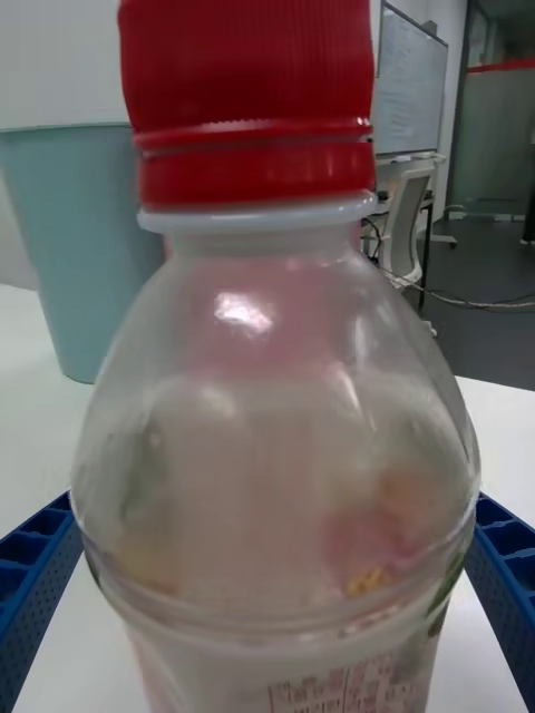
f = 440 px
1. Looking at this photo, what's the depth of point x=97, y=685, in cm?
18 centimeters
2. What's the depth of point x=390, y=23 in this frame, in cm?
285 centimeters
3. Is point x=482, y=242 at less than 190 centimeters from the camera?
No
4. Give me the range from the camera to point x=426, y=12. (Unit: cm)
406 centimeters
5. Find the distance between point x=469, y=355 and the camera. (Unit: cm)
224 centimeters
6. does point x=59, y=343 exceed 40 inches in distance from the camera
No
